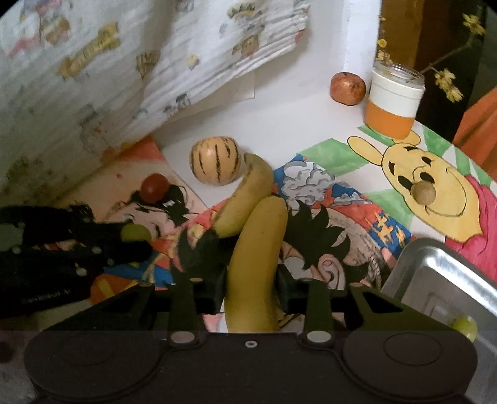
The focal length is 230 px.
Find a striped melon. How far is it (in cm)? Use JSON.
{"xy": [215, 162], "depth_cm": 20.6}
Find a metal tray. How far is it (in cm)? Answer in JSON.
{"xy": [440, 279], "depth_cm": 14.8}
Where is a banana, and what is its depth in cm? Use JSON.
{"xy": [257, 254], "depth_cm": 13.4}
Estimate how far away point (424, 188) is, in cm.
20.2
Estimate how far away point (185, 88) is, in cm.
23.5
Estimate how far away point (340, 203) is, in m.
0.218
